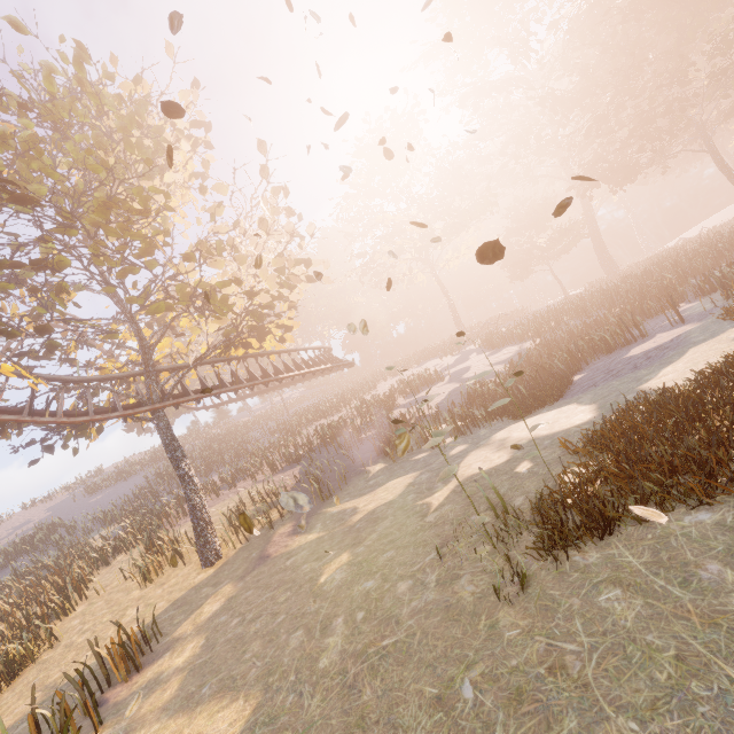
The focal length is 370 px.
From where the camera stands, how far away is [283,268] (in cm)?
1538

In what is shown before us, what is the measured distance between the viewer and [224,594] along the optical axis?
428 inches

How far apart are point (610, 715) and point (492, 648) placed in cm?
126

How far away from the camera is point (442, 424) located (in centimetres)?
1820

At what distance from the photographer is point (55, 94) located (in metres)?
12.9

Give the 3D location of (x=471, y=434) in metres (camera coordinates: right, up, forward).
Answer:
(4.17, -2.67, 14.58)

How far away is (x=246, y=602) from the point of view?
9312mm

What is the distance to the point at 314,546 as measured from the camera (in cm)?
1071

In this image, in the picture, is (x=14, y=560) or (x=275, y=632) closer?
(x=275, y=632)

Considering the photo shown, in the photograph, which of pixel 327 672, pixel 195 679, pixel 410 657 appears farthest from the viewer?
pixel 195 679

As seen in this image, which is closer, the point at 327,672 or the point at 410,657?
the point at 410,657

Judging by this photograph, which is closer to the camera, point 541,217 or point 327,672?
point 327,672

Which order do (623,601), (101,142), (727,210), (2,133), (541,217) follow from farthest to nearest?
(727,210) > (541,217) > (101,142) > (2,133) > (623,601)

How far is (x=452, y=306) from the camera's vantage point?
43.4m

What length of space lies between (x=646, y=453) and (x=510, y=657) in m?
3.49

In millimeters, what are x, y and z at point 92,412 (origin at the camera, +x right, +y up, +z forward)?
(-10373, -1711, 13859)

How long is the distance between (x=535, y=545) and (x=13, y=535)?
55102 millimetres

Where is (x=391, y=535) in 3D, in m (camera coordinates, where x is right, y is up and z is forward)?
(0.56, -3.80, 8.30)

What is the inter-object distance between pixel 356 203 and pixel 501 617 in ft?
147

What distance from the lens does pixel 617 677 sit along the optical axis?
119 inches

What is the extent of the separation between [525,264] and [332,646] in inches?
1830

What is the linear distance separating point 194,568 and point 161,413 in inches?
244

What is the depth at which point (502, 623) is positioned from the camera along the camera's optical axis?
413cm
